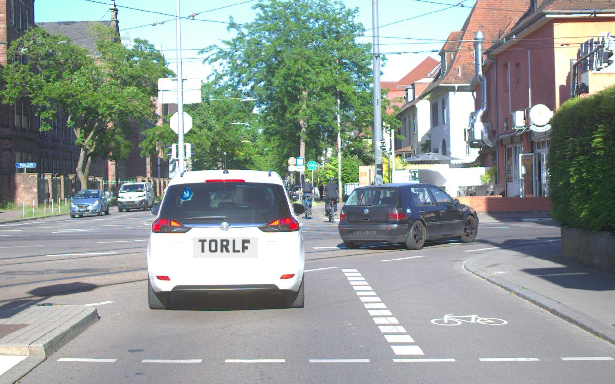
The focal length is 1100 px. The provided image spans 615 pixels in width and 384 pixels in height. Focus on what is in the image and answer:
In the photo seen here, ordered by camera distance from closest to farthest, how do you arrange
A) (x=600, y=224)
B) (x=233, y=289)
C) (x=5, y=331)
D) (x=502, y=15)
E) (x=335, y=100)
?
(x=5, y=331) → (x=233, y=289) → (x=600, y=224) → (x=502, y=15) → (x=335, y=100)

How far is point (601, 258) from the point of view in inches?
646

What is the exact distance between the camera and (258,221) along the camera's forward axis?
38.8ft

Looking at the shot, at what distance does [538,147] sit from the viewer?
46890 mm

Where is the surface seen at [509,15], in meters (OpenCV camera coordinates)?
(13.30, -11.19, 71.62)

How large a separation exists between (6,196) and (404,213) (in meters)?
58.3

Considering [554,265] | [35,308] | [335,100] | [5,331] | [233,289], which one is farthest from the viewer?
[335,100]

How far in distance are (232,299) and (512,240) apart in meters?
13.7

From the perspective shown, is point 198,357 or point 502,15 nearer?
point 198,357

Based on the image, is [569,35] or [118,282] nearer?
[118,282]

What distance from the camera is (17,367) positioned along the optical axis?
871cm

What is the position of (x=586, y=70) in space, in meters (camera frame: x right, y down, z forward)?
(10.11, -4.22, 39.55)

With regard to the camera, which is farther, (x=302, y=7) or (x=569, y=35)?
(x=302, y=7)

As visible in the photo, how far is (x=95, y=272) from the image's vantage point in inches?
711

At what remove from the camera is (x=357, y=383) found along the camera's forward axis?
26.8 ft

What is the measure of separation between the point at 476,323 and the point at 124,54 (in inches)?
2686

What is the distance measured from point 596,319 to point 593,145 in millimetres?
5403

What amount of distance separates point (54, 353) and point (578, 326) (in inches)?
209

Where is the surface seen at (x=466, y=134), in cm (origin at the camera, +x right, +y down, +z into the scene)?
(1004, -333, 6833)

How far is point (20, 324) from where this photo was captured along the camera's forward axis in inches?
423

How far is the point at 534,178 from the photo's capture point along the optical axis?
47039 millimetres

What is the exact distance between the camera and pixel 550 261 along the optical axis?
18146 millimetres

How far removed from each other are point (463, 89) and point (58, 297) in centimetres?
5606
